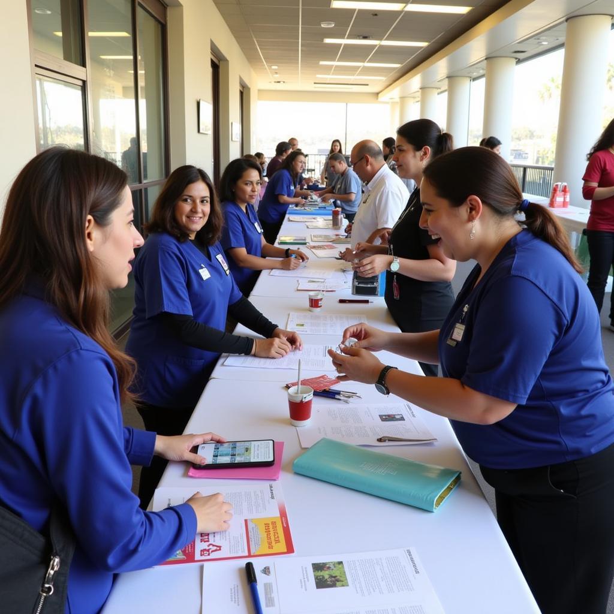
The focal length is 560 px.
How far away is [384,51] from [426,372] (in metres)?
9.73

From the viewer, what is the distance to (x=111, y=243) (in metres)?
1.00

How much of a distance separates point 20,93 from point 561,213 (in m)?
4.71

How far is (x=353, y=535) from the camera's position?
3.44ft

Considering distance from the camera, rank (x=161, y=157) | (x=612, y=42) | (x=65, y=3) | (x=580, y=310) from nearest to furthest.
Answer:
(x=580, y=310), (x=65, y=3), (x=161, y=157), (x=612, y=42)

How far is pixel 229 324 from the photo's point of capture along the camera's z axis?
10.2ft

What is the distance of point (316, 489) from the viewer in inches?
47.0

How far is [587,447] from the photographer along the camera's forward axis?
1.18 meters

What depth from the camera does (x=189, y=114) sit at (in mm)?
6180

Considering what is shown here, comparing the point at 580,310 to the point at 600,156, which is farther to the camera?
the point at 600,156

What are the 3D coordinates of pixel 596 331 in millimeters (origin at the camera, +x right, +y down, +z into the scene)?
(615, 53, 1194)

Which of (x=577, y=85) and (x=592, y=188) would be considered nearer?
(x=592, y=188)

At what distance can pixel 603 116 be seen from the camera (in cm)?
721

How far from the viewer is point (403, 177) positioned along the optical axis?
2.81 m

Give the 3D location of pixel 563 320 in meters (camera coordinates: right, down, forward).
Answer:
(0.50, 0.03, 1.09)

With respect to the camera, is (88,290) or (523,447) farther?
(523,447)

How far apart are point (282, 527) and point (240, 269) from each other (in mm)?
2325

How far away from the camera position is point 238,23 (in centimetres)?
860

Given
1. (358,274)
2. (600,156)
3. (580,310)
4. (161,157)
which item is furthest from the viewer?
(161,157)

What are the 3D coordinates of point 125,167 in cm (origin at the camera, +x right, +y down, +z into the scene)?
(-147, -113, 455)

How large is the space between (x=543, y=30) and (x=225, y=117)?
4923 millimetres

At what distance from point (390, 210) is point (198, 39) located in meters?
4.66

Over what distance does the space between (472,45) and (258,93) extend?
33.6 feet
